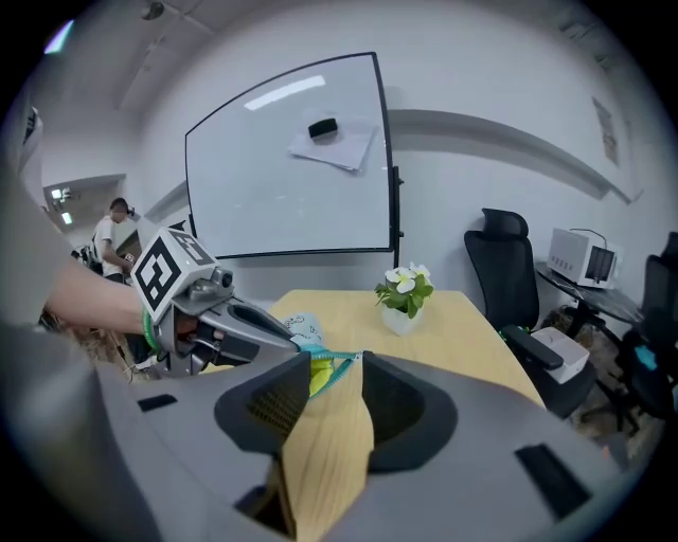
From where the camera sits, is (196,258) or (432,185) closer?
(196,258)

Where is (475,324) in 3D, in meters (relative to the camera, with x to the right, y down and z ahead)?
(0.317, 0.116, 0.295)

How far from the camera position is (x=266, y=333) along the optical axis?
0.151m

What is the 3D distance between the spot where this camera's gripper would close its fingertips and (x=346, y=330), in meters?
0.258

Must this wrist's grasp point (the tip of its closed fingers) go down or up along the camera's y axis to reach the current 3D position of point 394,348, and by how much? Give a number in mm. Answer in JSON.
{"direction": "down", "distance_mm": 90}

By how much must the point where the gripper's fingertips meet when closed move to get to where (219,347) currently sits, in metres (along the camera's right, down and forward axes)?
(-0.108, 0.018, 0.019)

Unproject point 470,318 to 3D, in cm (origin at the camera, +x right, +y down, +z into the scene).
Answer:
(32.6, 10.7, 32.0)

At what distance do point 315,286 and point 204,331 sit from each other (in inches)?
38.43

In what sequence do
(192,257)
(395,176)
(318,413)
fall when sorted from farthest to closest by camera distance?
(395,176), (318,413), (192,257)

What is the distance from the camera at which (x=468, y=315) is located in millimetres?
328

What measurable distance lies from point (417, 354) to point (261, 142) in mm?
934

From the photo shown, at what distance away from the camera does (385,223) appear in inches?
23.45

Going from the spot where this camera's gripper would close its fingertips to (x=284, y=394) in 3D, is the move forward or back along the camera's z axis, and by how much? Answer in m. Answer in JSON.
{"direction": "back", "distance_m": 0.035}

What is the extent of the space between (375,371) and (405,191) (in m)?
0.914

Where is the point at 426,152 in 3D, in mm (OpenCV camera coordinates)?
(468, -649, 666)

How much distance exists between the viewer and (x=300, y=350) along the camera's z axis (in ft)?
0.529

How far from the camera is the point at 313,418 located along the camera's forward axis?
17.2 cm

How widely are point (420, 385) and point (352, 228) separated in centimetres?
61.8

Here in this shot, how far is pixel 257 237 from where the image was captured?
73.9 centimetres

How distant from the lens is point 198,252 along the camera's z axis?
15.7cm

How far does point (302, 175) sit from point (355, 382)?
2.306 ft

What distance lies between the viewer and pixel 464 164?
0.632m

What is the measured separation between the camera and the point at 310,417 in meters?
0.173

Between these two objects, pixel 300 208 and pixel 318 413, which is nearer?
pixel 318 413

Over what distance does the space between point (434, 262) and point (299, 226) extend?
0.788 metres

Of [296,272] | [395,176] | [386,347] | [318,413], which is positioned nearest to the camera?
[318,413]

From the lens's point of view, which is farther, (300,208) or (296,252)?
(296,252)
